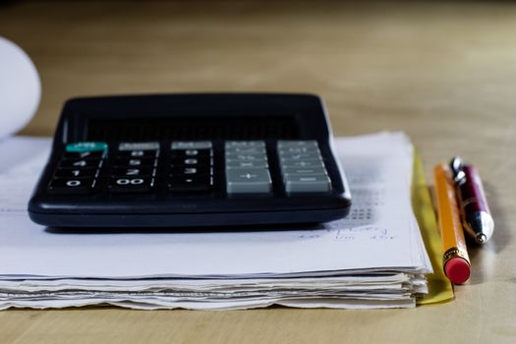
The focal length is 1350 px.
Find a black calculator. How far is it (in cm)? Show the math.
Pixel: (191, 164)
Edges: (43, 170), (335, 158)
Size in the image = √((335 - 43)² + (170 - 158)²) = 292 px
True size ≈ 10.4 cm
Depth = focal length × true size / size in the image = 1350 × 10.4 / 292 = 48.1 cm
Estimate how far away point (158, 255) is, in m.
0.440
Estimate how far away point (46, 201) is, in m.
0.452
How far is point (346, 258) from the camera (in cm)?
43.4
